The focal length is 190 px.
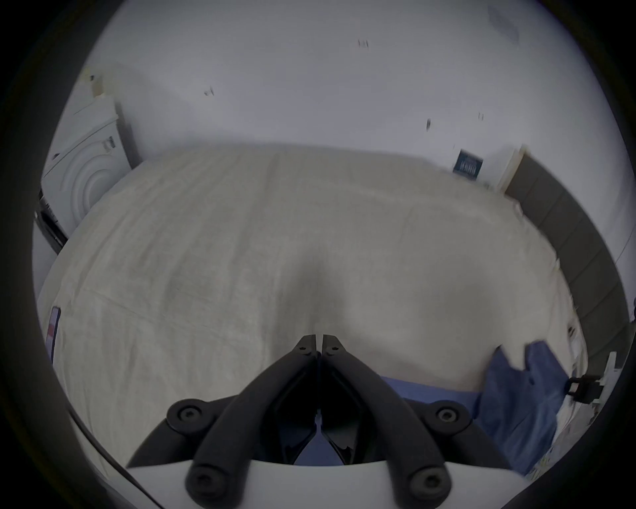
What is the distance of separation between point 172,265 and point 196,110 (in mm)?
821

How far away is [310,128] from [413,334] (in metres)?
0.809

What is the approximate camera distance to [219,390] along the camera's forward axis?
167 millimetres

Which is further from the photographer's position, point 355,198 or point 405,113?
point 405,113

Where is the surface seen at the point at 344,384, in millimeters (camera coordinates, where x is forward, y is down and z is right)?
(66, 54, 11)

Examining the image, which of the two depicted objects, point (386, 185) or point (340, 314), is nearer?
point (340, 314)

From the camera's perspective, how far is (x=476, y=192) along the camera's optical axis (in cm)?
58.6

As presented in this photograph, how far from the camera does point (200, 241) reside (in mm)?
303

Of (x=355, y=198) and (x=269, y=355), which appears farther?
(x=355, y=198)

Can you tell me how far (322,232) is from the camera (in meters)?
0.343

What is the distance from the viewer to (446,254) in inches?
13.26

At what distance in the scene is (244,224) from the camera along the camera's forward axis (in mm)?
339

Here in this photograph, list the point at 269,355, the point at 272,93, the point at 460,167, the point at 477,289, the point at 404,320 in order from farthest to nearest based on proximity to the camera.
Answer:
the point at 460,167 → the point at 272,93 → the point at 477,289 → the point at 404,320 → the point at 269,355

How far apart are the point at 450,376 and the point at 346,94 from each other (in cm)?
89.5

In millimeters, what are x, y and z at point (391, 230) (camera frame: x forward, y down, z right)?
(365, -50, 149)

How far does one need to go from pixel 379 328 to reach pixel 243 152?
0.699 m

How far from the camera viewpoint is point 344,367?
74 mm

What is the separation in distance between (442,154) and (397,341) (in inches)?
35.31

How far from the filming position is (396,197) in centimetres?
45.3

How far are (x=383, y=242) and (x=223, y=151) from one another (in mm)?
677

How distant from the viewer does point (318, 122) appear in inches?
25.87

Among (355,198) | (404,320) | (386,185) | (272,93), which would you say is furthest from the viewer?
(272,93)

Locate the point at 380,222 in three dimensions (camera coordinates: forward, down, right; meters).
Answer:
(0.379, -0.070, 0.129)
